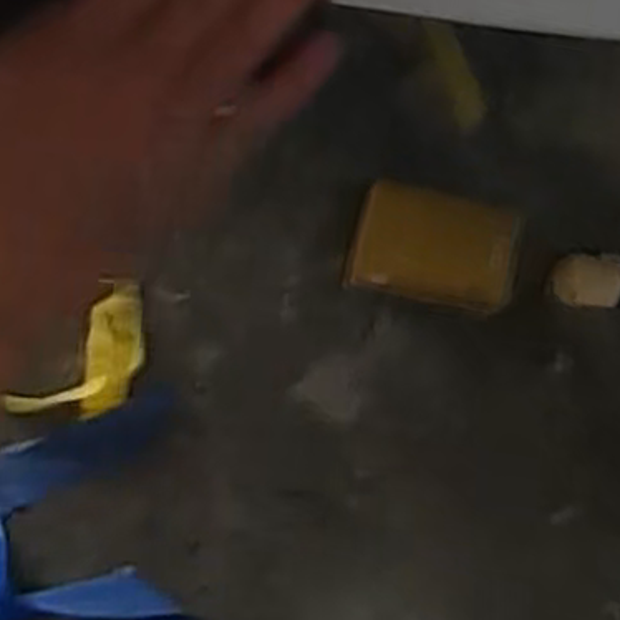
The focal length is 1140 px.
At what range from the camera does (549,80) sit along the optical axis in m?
0.597

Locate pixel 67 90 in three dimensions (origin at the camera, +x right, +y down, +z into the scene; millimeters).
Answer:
(-74, -68, 353)

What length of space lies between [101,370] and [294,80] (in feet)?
0.727

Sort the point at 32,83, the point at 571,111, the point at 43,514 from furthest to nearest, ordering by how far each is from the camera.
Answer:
the point at 571,111, the point at 43,514, the point at 32,83

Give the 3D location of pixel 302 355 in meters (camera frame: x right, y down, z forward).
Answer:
(-0.003, 0.021, 0.545)

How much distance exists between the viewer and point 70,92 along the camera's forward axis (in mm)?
354

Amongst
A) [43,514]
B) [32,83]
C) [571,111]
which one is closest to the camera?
[32,83]

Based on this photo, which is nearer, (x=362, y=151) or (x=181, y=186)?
(x=181, y=186)

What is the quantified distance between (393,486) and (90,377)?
14.9cm

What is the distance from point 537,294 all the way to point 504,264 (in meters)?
0.030

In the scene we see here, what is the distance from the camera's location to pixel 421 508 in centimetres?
51.7

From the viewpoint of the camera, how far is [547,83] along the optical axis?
596mm

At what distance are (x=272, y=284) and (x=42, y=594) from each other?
0.547 feet

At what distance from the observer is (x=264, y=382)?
54.4 cm

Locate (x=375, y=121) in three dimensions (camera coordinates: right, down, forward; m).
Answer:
(0.034, -0.097, 0.582)

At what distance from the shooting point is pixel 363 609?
506mm

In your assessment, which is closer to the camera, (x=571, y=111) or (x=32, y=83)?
(x=32, y=83)

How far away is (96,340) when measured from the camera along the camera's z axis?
55.1cm

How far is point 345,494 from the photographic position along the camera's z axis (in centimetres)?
52.2

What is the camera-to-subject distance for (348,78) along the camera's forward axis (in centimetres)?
59.2

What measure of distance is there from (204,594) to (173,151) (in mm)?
226

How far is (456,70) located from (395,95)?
0.123ft
